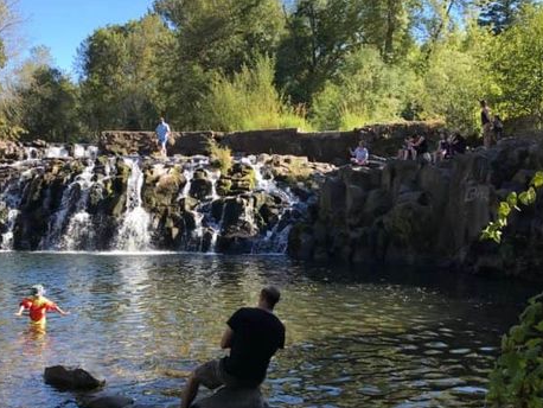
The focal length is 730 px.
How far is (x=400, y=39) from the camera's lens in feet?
157

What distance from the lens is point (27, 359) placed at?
9.78 metres

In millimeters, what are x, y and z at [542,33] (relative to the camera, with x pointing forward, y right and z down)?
(28313, 10146, -6414)

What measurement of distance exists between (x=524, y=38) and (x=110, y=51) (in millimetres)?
42486

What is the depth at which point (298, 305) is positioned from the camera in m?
14.4

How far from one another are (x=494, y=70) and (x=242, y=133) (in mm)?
11669

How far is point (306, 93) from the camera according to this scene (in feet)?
164

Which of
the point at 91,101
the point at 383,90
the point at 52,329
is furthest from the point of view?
the point at 91,101

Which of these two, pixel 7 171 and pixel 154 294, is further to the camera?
pixel 7 171

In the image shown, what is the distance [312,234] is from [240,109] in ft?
49.2

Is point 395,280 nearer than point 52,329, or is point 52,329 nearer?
point 52,329

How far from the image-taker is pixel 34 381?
8.75 metres

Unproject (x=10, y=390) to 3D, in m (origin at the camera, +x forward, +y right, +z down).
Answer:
(8.31, -3.02, 2.16)

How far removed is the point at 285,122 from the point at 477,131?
10786mm

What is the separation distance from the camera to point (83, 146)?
35395 millimetres

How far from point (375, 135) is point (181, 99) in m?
19.2

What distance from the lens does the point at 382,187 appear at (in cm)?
2399

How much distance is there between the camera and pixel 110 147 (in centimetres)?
3541

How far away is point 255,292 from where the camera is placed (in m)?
15.9

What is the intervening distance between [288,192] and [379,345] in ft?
53.2

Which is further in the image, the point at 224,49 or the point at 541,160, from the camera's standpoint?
the point at 224,49

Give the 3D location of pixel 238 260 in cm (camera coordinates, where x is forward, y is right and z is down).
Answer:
(2260, -102, 173)

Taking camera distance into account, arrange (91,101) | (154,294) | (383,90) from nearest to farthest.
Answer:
(154,294)
(383,90)
(91,101)
